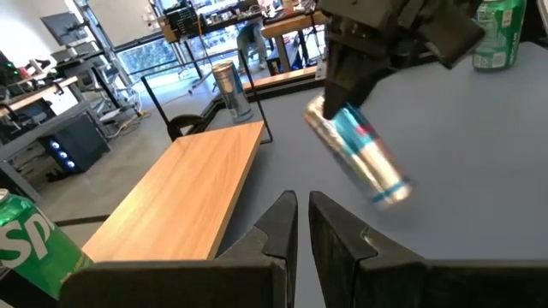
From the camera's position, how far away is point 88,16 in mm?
3758

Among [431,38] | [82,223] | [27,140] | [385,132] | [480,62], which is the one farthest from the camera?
[27,140]

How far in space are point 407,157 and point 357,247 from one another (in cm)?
36.5

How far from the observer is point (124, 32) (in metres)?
3.910

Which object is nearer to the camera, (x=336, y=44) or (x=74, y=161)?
(x=336, y=44)

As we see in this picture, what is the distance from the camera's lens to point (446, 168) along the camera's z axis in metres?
0.347

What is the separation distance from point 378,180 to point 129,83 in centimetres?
462.4

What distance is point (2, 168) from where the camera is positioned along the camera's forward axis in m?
2.417

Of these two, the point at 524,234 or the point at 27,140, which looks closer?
the point at 524,234

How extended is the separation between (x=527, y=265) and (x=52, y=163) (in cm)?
399.0

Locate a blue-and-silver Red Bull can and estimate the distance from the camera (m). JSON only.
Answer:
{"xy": [360, 156], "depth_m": 0.270}

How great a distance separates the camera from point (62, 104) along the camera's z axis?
330.2cm

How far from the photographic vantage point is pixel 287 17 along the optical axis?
2.017 metres

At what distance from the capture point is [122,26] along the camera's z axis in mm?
3865

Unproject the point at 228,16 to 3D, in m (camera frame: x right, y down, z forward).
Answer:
(-0.561, -1.629, 3.218)

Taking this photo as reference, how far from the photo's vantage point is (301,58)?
116.02 inches

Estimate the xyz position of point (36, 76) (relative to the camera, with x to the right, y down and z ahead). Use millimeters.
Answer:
(-2643, -877, 3018)

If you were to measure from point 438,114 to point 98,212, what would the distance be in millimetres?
2387
